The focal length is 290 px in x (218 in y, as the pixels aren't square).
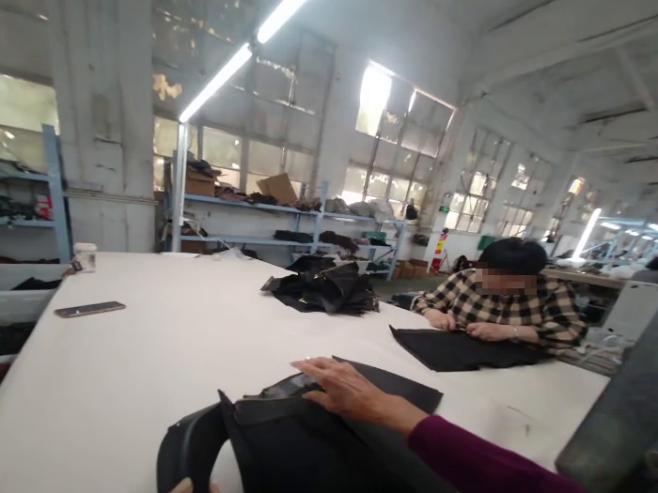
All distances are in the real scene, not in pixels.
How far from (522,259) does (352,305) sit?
1.956ft

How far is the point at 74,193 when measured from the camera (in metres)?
3.194

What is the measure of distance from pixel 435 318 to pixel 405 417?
839 millimetres

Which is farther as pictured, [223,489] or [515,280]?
[515,280]

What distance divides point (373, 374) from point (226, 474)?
0.478 metres

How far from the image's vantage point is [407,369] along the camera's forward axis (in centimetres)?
66.3

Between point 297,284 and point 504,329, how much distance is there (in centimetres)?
74.2

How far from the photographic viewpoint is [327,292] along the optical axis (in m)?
1.083

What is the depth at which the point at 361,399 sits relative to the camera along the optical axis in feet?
0.999

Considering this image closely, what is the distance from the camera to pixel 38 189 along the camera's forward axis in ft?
10.997

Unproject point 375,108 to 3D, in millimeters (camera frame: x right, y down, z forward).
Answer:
(684, -2749, 5136)

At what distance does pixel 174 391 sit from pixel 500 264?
106.9 centimetres

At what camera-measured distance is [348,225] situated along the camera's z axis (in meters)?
5.525

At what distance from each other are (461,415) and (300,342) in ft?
1.387

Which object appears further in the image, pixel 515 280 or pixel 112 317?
pixel 515 280

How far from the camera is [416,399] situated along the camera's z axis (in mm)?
542

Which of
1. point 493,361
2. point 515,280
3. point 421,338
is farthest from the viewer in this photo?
point 515,280

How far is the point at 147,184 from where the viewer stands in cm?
359.5

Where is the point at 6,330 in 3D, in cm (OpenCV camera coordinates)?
(-132.9, 44.9, 103.8)

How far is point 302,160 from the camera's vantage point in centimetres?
482.7

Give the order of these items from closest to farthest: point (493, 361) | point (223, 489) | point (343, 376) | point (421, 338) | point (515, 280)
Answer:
point (223, 489), point (343, 376), point (493, 361), point (421, 338), point (515, 280)

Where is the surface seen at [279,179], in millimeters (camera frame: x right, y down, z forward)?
(-644, -1092, 3932)
